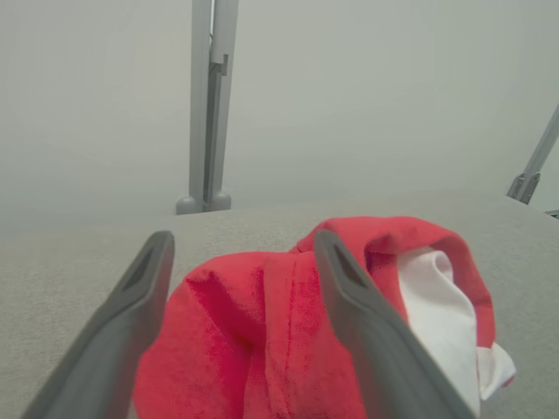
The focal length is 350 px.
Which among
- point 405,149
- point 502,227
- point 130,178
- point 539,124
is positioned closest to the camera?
point 502,227

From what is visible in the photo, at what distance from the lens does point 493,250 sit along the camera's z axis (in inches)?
16.09

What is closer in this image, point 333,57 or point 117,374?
point 117,374

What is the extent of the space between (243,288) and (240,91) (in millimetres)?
519

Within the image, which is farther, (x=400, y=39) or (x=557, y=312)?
(x=400, y=39)

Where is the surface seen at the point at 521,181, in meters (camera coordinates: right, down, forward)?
(0.731, -0.084, 1.109)

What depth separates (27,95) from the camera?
0.475m

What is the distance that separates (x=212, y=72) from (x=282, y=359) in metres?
0.555

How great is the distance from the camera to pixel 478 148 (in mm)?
965

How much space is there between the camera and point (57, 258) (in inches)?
11.24

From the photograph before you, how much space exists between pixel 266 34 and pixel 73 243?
1.530 feet

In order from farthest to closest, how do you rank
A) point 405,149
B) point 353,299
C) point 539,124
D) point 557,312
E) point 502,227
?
point 539,124, point 405,149, point 502,227, point 557,312, point 353,299

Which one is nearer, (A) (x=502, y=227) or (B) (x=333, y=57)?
(A) (x=502, y=227)

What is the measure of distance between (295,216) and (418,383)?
353mm

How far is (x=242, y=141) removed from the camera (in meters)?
0.674

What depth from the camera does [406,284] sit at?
15.8 centimetres

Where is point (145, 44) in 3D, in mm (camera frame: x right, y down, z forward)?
(-202, -249, 518)

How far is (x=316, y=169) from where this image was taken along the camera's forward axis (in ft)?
2.561

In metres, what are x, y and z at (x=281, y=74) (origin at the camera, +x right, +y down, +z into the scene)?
(0.003, -0.244, 0.642)

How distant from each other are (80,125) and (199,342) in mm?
486

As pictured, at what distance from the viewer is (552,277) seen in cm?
37.9

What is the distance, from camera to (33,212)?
21.72 inches

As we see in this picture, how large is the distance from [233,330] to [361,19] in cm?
65.3
